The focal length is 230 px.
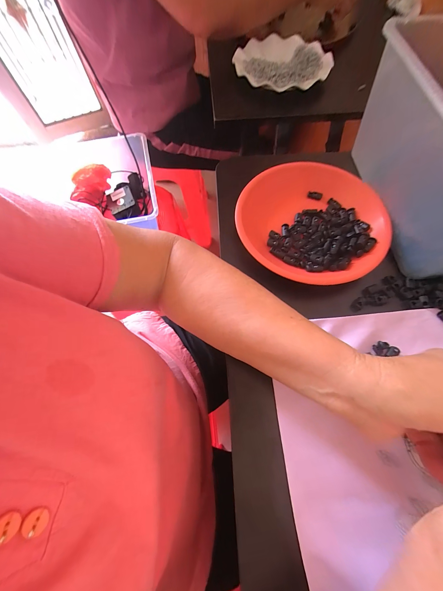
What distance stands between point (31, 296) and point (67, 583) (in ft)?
0.522

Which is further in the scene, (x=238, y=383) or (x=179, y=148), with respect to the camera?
(x=179, y=148)

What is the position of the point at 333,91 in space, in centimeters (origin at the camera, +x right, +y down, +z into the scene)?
(21.1, -38.4, 43.8)

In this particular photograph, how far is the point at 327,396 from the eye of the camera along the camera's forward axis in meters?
0.182

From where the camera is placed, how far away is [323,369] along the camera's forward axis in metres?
0.181

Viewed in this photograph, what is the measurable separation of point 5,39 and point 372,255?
171.0cm

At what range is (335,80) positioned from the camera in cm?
44.4

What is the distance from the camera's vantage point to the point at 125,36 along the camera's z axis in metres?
0.507

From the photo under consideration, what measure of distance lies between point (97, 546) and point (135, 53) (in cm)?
83.9

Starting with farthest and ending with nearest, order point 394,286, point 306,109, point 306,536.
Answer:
1. point 306,109
2. point 394,286
3. point 306,536

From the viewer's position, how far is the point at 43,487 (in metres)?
0.132

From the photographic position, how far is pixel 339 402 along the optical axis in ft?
0.582

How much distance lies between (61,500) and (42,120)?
194.2 centimetres

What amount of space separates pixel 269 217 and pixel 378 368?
0.233m

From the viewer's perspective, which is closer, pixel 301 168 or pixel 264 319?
pixel 264 319

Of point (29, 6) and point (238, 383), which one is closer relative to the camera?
point (238, 383)

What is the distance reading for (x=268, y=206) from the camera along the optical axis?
330 mm

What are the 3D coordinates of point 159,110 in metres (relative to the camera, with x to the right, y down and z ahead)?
(-0.179, -0.536, 0.675)

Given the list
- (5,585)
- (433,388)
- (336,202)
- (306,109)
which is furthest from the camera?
(306,109)

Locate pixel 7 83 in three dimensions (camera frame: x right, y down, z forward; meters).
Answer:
(-1.071, -1.061, 1.163)

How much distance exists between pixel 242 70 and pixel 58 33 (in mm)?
1250

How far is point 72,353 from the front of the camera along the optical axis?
0.507 feet

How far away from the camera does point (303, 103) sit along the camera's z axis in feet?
1.407
